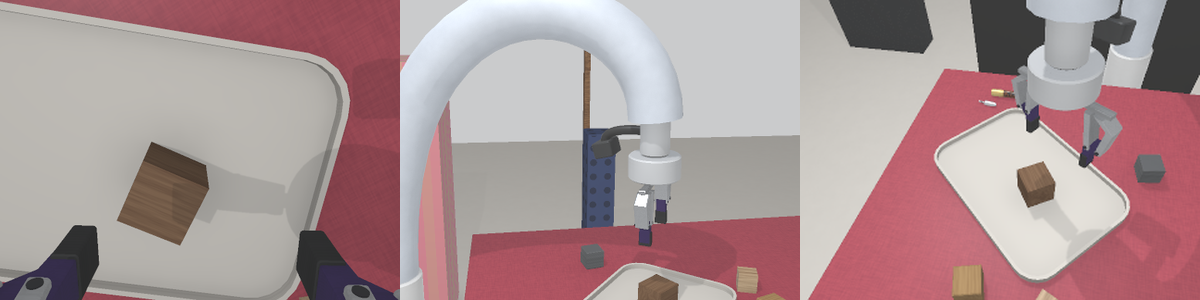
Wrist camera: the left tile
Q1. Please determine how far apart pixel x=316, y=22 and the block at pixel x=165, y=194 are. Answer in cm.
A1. 14.7 centimeters

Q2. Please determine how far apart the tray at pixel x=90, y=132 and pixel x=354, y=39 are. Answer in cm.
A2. 18.8 centimeters

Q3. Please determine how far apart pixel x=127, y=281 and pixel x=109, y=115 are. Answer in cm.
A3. 13.4 centimeters

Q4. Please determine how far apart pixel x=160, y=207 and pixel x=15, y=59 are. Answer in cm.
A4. 13.5 centimeters

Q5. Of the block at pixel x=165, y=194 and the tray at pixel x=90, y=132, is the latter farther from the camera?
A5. Yes

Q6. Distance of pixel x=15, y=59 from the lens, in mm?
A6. 214 millimeters

